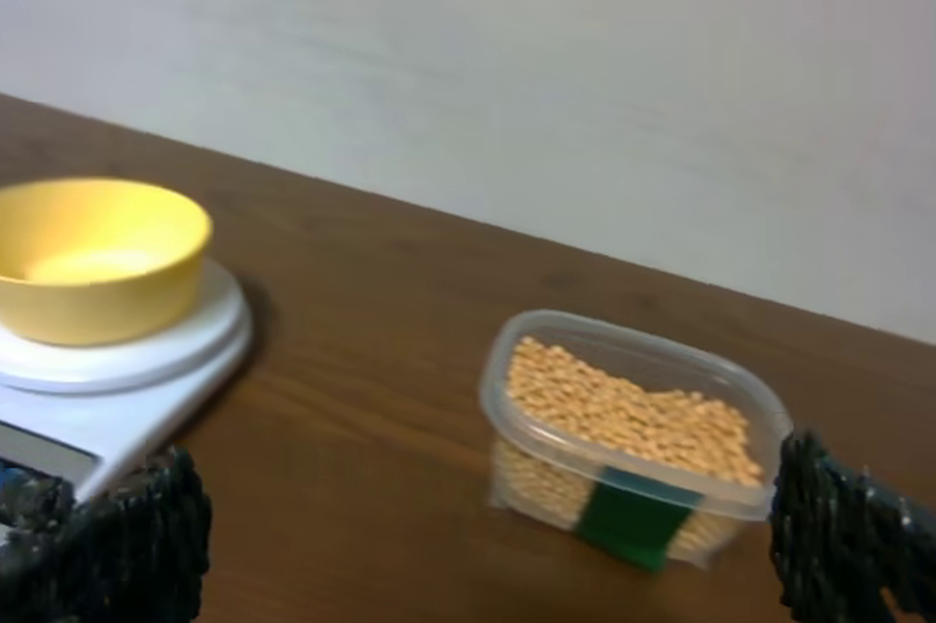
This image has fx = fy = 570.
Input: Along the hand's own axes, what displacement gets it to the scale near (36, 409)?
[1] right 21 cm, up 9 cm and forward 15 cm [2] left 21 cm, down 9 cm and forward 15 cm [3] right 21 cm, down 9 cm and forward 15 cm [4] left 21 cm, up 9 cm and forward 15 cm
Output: [2] left 21 cm, down 9 cm and forward 15 cm
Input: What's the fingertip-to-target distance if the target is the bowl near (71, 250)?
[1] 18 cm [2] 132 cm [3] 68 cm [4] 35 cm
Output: [4] 35 cm
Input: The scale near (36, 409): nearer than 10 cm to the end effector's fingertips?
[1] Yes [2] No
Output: [2] No
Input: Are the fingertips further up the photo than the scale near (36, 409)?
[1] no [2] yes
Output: [1] no
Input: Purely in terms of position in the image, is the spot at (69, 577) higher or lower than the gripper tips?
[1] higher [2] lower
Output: [2] lower
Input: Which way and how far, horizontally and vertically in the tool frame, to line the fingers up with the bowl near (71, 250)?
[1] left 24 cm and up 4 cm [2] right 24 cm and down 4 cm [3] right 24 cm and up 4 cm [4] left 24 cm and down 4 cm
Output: [4] left 24 cm and down 4 cm
